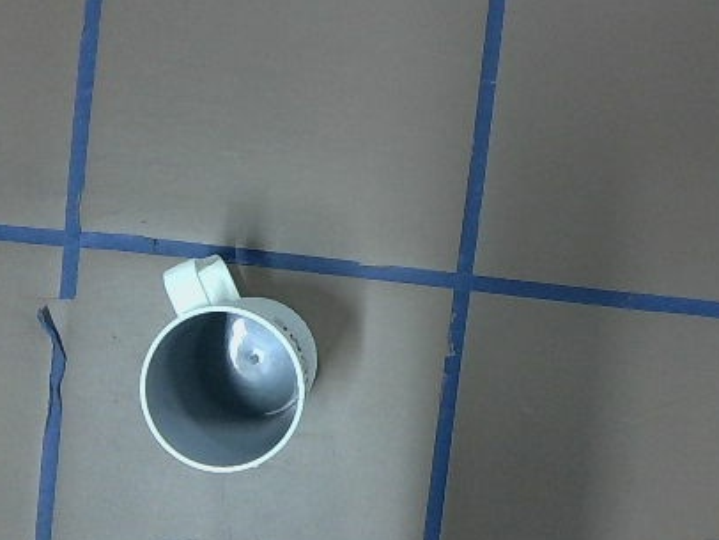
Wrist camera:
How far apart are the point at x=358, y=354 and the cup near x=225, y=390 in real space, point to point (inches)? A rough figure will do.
Approx. 3 in.
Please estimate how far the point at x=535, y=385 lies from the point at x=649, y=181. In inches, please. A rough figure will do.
Approx. 6 in.
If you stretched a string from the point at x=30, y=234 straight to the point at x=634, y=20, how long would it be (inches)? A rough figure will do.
Approx. 15 in.
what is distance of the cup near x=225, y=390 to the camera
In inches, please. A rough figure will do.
Approx. 20 in.
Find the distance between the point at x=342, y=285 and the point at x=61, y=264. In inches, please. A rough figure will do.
Approx. 7 in.
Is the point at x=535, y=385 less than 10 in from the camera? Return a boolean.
False
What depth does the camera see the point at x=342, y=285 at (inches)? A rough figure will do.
Approx. 20 in.
